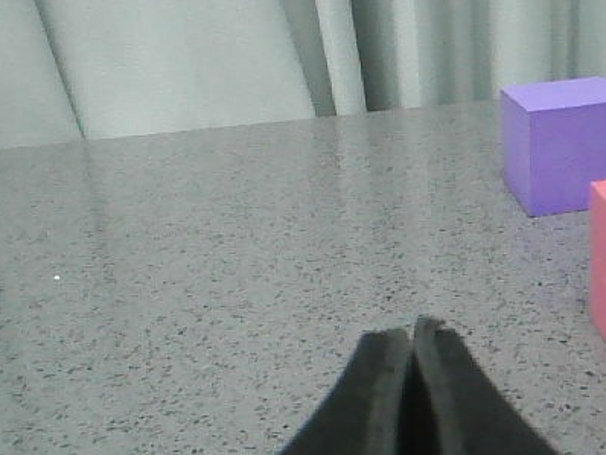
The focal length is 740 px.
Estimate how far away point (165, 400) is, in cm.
27.5
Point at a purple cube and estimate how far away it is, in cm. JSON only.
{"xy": [570, 133], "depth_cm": 39.0}
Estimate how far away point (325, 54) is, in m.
0.64
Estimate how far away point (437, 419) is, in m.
0.09
